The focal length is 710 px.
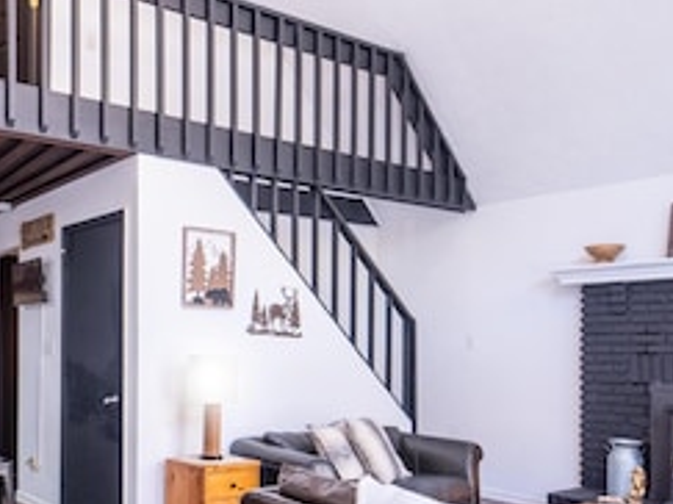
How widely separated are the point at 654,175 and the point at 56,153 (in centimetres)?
429

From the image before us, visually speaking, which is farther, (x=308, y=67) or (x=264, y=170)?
(x=308, y=67)

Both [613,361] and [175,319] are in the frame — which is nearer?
[175,319]

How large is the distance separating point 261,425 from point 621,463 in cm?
251

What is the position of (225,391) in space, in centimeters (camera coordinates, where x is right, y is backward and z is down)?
(-75, -471, 94)

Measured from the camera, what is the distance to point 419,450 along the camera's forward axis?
5.20m

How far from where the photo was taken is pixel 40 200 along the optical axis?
214 inches

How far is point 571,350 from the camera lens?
6.37m

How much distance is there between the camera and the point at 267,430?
199 inches

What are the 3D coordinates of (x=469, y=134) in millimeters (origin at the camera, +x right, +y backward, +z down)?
(965, -6602, -917)

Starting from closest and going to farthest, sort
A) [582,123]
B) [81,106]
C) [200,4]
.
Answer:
[81,106] → [200,4] → [582,123]

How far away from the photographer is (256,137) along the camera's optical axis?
519 centimetres

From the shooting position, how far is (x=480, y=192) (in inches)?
273

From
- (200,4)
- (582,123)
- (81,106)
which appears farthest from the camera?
(582,123)

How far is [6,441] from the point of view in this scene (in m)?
6.00

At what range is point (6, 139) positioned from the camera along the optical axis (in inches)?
156

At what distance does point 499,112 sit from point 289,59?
1.72 meters

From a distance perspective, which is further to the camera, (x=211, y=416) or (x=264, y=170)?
(x=264, y=170)

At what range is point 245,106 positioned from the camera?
6489 millimetres

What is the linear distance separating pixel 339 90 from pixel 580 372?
114 inches

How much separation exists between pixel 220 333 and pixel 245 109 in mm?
2434

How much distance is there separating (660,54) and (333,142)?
6.67ft

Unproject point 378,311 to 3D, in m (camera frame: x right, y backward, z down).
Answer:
(0.31, -6.99, 0.58)
